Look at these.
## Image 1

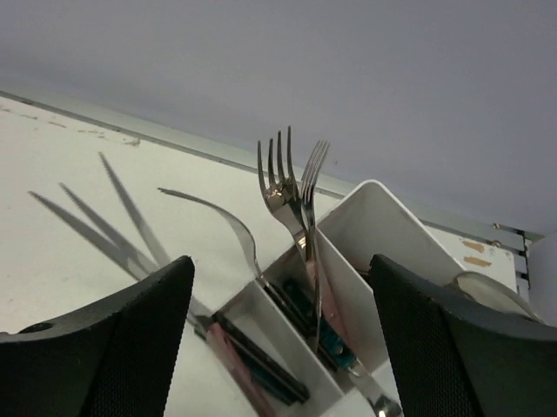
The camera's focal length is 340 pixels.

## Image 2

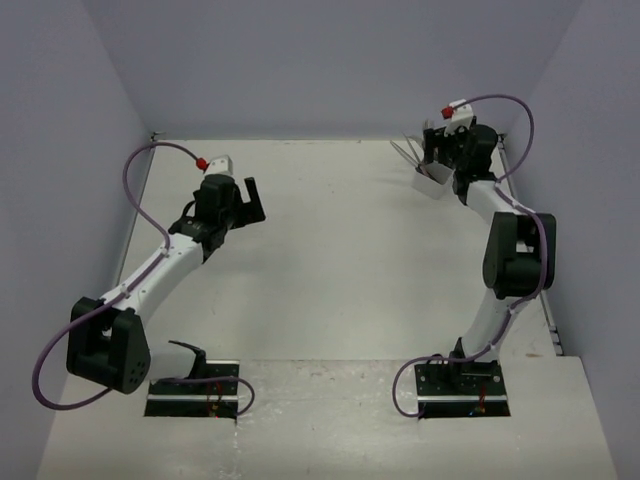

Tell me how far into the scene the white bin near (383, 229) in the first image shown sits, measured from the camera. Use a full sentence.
The white bin near (383, 229) in the first image shown is at a depth of 0.245 metres.

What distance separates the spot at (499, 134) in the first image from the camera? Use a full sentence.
Seen from the camera, the spot at (499, 134) in the first image lies at a depth of 0.309 metres.

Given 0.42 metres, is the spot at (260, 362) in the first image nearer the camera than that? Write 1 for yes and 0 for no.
1

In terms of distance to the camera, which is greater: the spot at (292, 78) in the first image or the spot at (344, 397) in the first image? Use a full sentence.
Ranking the spot at (292, 78) in the first image and the spot at (344, 397) in the first image by depth, the farther comes out as the spot at (292, 78) in the first image.

